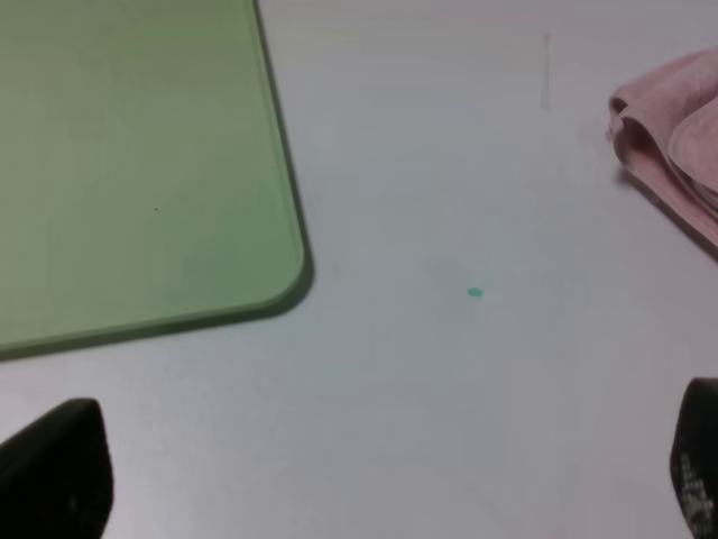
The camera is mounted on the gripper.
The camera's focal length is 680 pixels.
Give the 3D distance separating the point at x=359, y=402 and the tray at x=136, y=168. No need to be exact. about 215 mm
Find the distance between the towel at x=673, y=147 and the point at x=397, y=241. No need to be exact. about 178 mm
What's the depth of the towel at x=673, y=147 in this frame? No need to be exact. about 421 mm
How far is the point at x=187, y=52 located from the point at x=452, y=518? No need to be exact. about 373 mm
